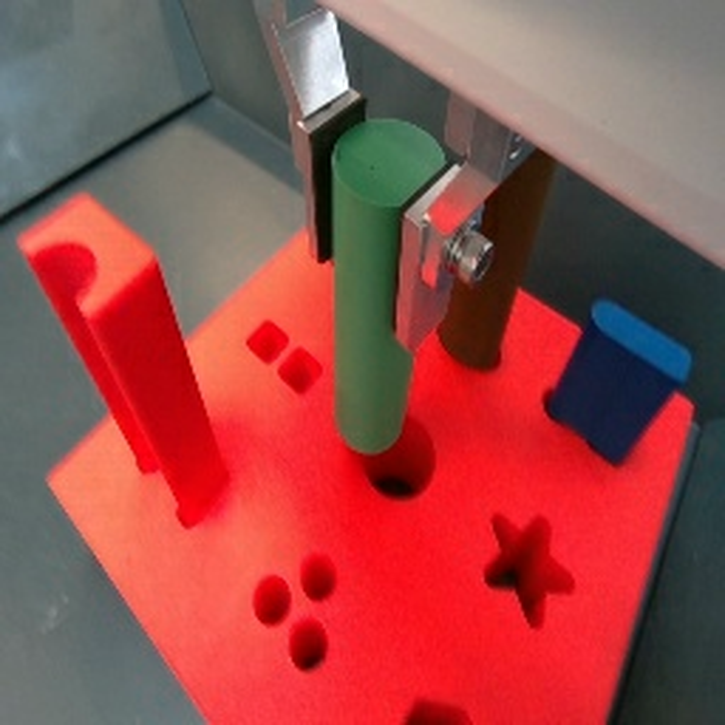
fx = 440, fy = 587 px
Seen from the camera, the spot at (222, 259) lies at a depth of 35 cm.
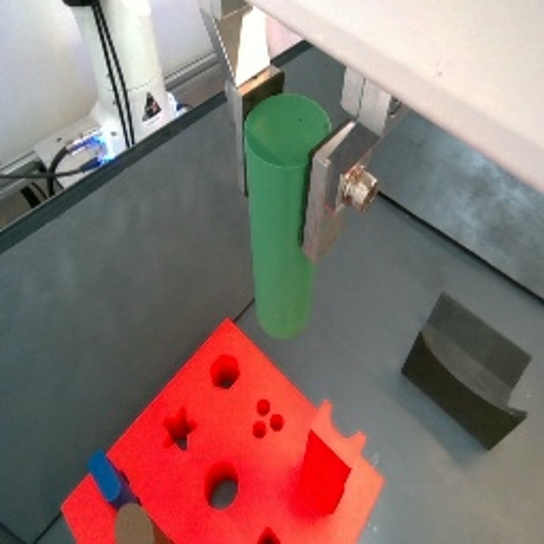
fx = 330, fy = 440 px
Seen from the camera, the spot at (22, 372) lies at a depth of 35 cm.
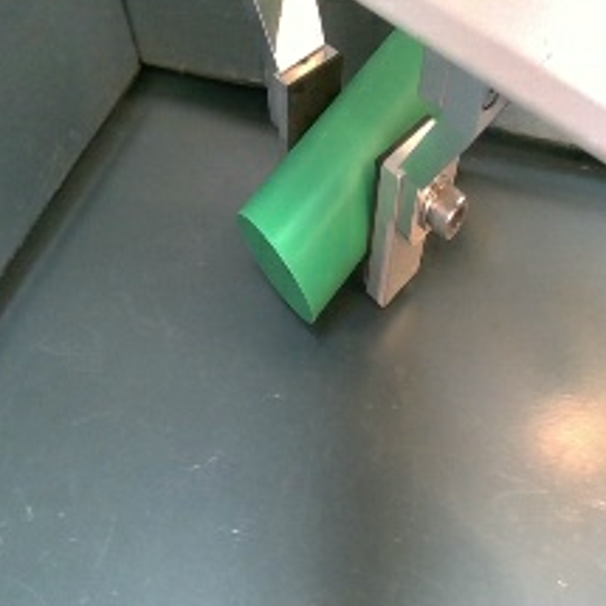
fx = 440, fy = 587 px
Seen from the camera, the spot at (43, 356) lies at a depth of 15 cm.
